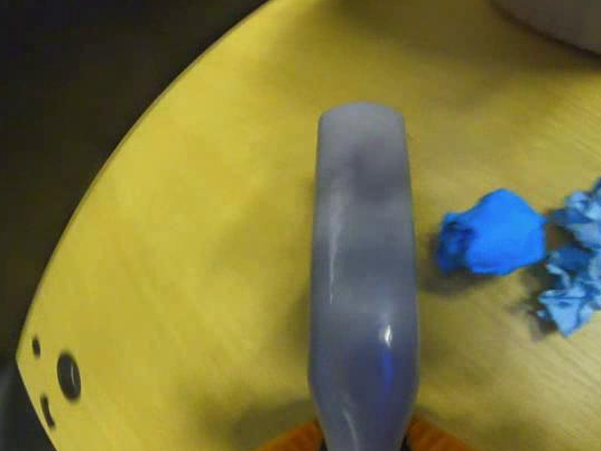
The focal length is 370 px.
**Question:** Given the small grey broom @ x=363, y=295 and the yellow desktop @ x=187, y=295, return the one closer to the camera.
**Answer:** the small grey broom

**Question:** Is the spot at pixel x=373, y=357 further back in the scene than the spot at pixel x=369, y=220?
**Answer:** no

**Question:** Does the gap between the lens and the spot at pixel x=336, y=177 exceed 10 in?
**Answer:** no

**Question:** What's the camera depth reading for the spot at pixel x=167, y=336?
**Answer:** approx. 8.3 in

**Question:** Need depth of the spot at pixel x=71, y=180 from the camera.
**Answer:** approx. 11.1 in

**Question:** How far do you reckon the spot at pixel x=336, y=177 is from the spot at pixel x=167, y=336?
**Answer:** approx. 6.3 in

